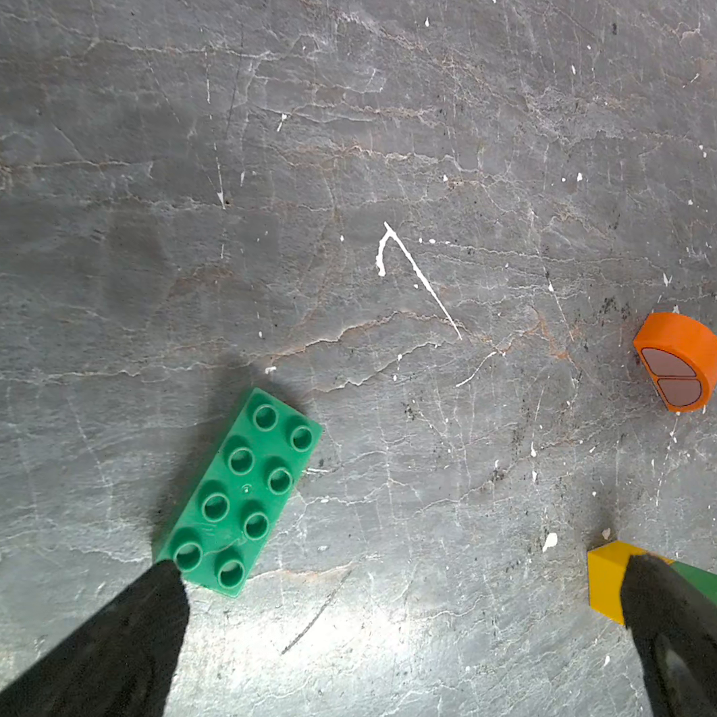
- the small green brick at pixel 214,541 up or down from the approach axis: Down.
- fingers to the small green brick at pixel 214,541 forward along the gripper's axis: 49 mm.
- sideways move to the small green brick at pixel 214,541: Left 68 mm.
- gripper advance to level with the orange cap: 199 mm.
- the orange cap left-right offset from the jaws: Right 180 mm.
